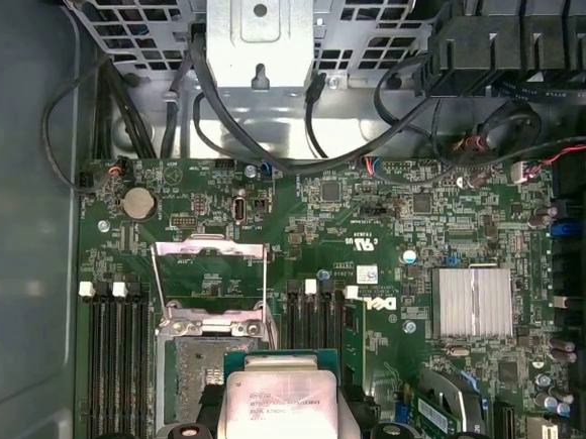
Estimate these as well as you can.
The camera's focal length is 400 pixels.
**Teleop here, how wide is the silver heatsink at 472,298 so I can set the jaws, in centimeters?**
4.7

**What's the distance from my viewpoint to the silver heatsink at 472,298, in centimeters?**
24.0

